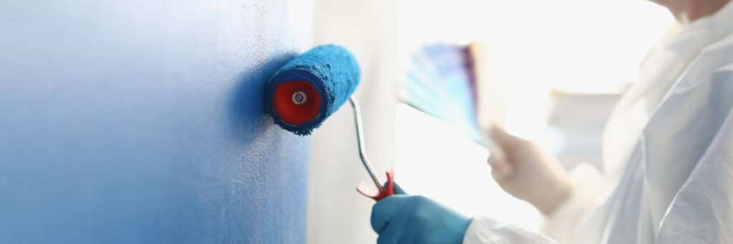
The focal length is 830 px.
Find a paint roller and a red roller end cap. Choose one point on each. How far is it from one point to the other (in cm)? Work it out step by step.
Paint roller: at (321, 99), depth ~ 87.4 cm
Red roller end cap: at (296, 101), depth ~ 88.5 cm
Difference in the image plane ~ 2.7 cm
Depth difference = 88.5 - 87.4 = 1.1 cm
Straight-line distance = sqrt(difference in the image plane**2 + depth difference**2) = sqrt(2.7**2 + 1.1**2) = 2.9 cm
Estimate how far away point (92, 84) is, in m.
0.540
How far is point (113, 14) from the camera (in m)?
0.559
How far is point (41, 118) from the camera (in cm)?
50.5
